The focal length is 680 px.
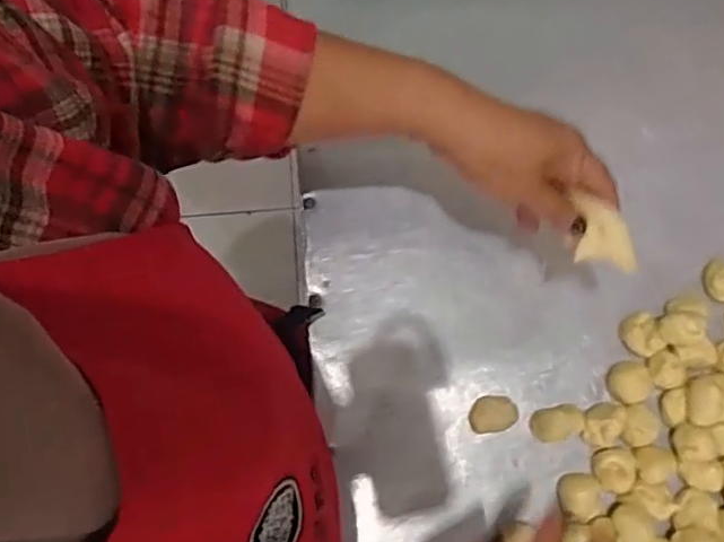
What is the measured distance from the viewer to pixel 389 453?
20.41 inches

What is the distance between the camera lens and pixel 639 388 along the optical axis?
19.82 inches

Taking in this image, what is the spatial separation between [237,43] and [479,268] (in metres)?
0.261

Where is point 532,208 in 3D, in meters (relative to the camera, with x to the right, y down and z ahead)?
(0.109, -0.040, 0.433)

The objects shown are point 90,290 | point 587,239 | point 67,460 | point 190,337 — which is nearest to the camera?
point 67,460

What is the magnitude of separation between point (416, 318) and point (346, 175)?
0.464ft

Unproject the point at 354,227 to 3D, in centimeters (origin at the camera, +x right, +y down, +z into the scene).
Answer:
(-0.6, -3.6, 55.7)

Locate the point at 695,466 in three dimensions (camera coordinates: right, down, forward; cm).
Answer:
(24.1, 14.2, 49.1)

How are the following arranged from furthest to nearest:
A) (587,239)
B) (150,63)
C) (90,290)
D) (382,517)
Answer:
(382,517), (587,239), (150,63), (90,290)

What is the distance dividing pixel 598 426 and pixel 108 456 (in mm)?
395

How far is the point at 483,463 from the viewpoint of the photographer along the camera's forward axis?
516 mm

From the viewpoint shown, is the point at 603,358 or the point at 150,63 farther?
the point at 603,358

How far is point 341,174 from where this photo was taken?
584mm

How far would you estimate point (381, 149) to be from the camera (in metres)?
0.571

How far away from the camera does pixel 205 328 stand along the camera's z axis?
0.282 metres

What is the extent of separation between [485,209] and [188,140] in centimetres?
27.2

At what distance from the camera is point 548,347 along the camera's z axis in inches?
20.73

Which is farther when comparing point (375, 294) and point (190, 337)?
point (375, 294)

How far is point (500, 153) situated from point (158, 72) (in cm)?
20.3

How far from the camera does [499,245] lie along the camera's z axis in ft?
1.786

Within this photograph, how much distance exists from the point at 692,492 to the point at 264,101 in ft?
1.329

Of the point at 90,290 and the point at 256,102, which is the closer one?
the point at 90,290

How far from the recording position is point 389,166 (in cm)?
57.9
